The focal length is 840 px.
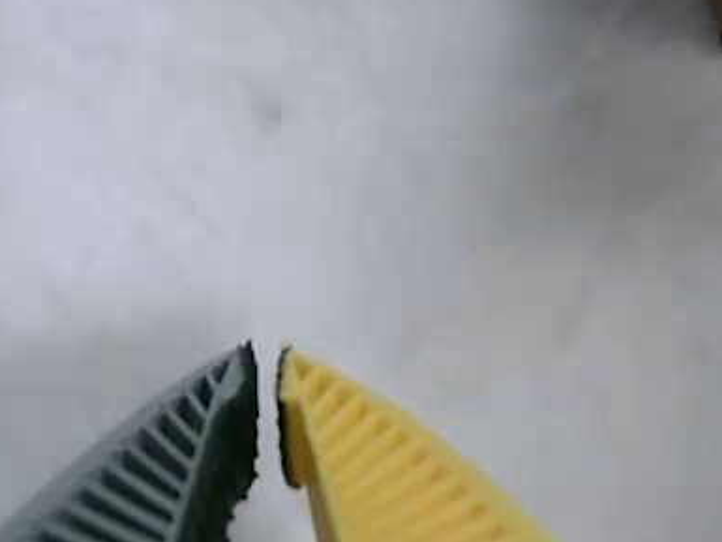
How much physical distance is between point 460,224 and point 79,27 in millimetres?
81

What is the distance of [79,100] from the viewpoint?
155 millimetres

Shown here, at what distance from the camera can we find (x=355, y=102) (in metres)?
0.16

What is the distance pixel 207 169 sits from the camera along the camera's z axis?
6.06 inches

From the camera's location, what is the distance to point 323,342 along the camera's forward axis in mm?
151

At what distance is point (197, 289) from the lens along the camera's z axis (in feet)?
0.50

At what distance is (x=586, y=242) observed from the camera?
15.4 centimetres

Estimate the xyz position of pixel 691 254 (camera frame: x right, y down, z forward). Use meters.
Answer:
(0.058, -0.003, 0.154)

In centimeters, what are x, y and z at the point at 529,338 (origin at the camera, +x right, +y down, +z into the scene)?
(3.0, 1.2, 15.2)

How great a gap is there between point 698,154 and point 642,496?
61mm

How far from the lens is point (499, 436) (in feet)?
0.49

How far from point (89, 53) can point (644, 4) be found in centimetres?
10.5

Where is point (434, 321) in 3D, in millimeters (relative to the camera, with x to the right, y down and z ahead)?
(13, 9, 152)

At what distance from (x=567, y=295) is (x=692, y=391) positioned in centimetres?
2.6

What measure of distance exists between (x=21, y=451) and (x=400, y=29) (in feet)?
0.34

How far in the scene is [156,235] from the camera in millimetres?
153

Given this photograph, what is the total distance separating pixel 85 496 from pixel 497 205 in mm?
88

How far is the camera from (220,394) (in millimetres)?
118
